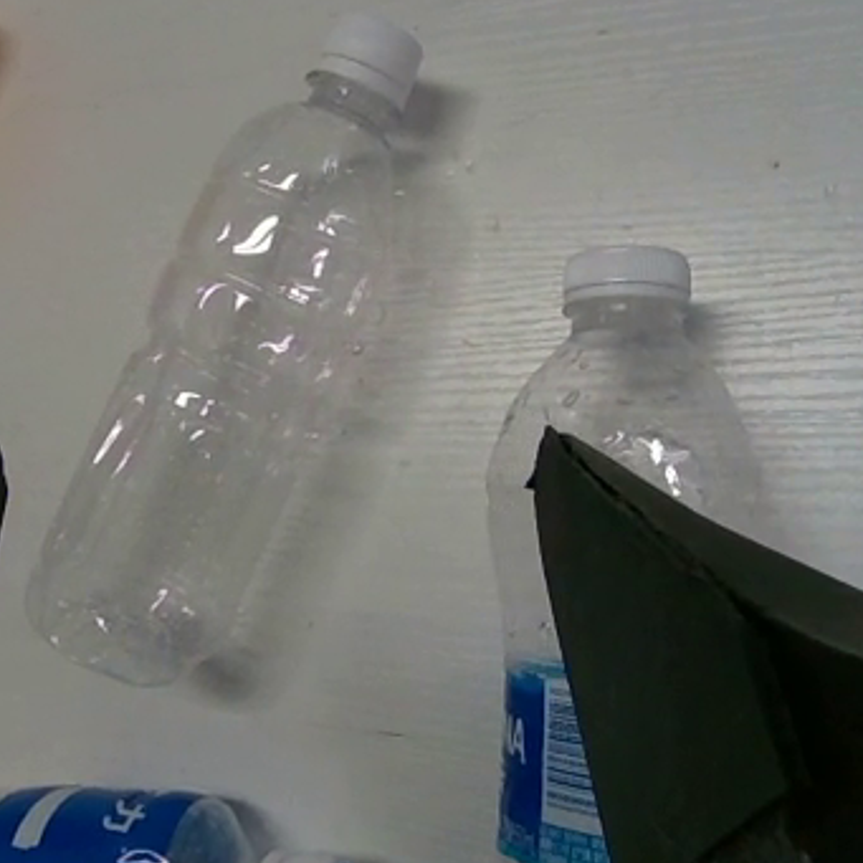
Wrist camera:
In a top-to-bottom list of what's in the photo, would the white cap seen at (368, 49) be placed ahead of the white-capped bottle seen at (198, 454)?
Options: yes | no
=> yes
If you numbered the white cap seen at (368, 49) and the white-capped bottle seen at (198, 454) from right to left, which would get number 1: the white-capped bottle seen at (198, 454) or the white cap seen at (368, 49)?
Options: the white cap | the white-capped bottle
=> the white cap
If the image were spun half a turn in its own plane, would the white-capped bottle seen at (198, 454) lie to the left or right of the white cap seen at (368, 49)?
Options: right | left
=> right
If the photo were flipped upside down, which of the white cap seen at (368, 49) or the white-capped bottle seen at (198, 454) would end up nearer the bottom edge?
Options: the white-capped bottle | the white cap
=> the white cap
